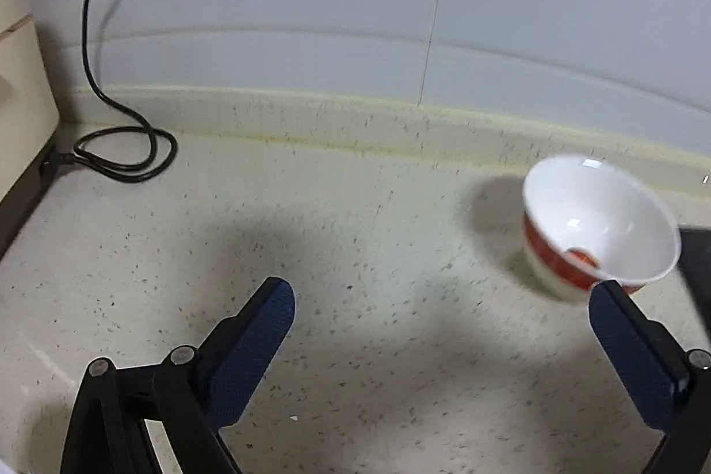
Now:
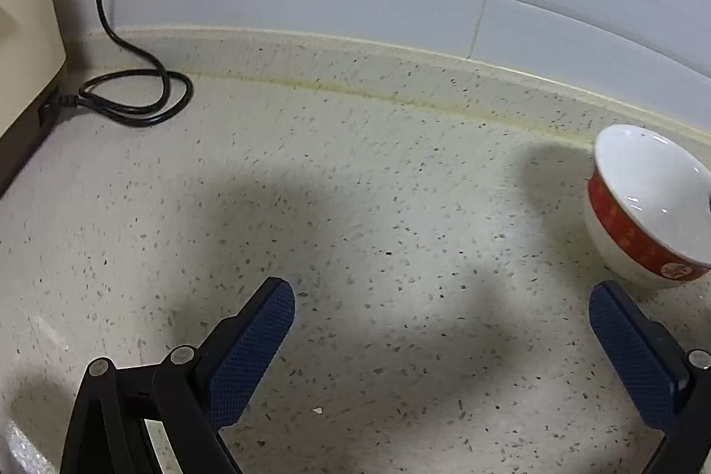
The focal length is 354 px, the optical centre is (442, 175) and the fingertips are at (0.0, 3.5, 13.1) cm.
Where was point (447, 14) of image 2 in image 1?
[395, 66]
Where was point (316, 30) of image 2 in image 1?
[283, 88]
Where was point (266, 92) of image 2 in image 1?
[242, 147]
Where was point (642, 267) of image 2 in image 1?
[574, 287]
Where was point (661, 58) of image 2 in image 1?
[604, 85]
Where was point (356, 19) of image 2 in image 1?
[316, 77]
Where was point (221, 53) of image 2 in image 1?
[201, 112]
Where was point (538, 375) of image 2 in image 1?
[482, 386]
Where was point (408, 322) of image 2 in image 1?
[366, 345]
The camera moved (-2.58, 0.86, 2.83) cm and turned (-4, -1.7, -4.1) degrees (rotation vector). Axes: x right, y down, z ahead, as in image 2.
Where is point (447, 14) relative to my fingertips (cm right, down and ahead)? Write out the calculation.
In image 1: (395, 66)
Lens distortion: too large to triangulate
Depth ≈ 23.3 cm
Right of the camera ≈ 0.3 cm
Down from the camera ≈ -11.4 cm
Offset = (right, down, depth) − fingertips = (0.3, -11.4, 23.3) − (0.0, 3.5, 13.1) = (0.3, -14.9, 10.2) cm
If I closed now, would that point be between the fingertips? no
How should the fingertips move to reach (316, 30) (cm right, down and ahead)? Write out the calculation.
In image 1: (283, 88)
Lens distortion: too large to triangulate
Depth ≈ 24.1 cm
Right of the camera ≈ -9.7 cm
Down from the camera ≈ -11.0 cm
Offset = (right, down, depth) − fingertips = (-9.7, -11.0, 24.1) − (0.0, 3.5, 13.1) = (-9.7, -14.5, 11.0) cm
If I closed now, would that point be between the fingertips? no
